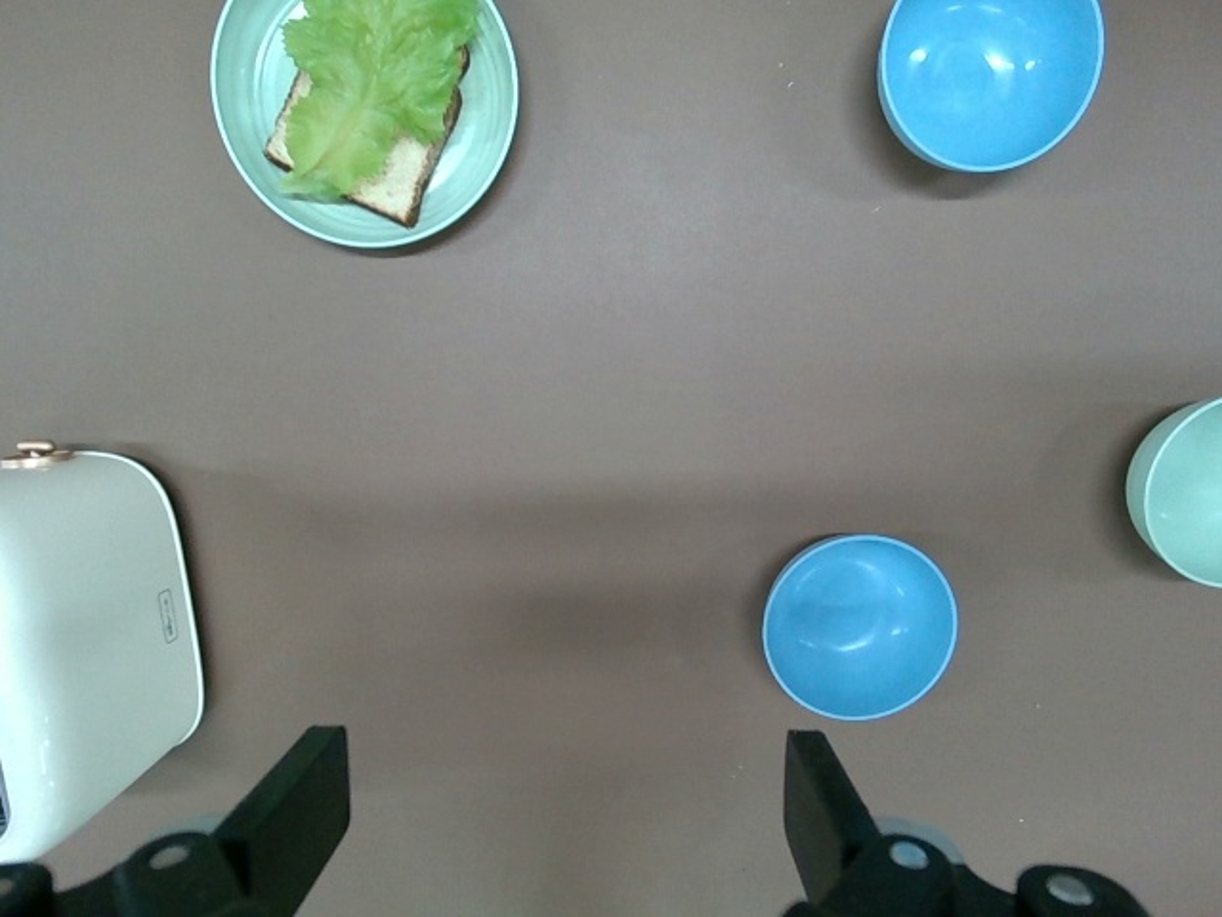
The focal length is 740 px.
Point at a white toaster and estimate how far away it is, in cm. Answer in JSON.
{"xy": [86, 640], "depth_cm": 43.8}
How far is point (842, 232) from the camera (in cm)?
51.0
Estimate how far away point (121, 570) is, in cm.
47.6
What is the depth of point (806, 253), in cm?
51.3
